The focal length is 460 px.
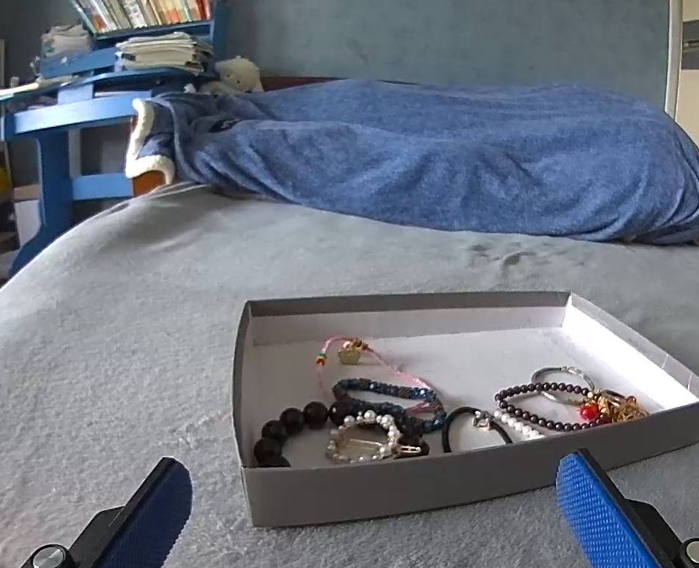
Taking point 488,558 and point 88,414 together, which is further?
point 88,414

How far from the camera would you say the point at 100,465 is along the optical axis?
0.200m

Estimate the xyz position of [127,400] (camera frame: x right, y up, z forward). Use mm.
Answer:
(-142, -70, 258)

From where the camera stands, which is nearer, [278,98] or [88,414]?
[88,414]

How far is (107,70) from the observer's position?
1.376m

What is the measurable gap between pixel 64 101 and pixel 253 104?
2.171 ft

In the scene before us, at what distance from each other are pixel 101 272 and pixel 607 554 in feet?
1.699

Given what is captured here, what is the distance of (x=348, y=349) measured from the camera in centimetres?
31.6

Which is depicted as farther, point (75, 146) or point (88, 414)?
point (75, 146)

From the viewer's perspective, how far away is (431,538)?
0.174 meters

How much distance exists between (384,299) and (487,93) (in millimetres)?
1043

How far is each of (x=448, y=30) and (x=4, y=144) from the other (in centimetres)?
194.3

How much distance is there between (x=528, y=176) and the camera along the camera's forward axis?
92.8 cm

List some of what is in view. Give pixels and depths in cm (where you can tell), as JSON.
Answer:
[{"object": "pink cord", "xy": [354, 354]}, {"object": "rumpled blue blanket", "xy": [451, 162], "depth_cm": 91.7}, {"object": "dark blue band", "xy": [388, 393]}, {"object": "blue desk", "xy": [80, 121], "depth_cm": 121.3}, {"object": "shallow grey box tray", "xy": [421, 491], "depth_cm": 18.1}]

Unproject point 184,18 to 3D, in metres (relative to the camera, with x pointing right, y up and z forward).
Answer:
(-0.591, 0.957, 1.354)

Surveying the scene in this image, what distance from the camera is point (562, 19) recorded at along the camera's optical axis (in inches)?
59.55

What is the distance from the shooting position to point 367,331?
14.04 inches

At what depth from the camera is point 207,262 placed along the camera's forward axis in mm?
537
